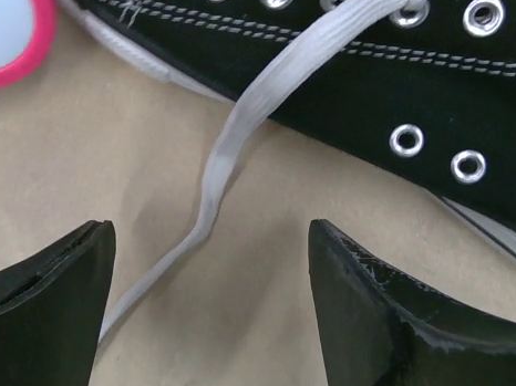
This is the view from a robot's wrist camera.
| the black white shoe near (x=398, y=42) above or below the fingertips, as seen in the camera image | above |
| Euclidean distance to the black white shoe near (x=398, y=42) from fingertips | 8 cm |
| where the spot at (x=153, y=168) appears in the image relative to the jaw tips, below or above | above |
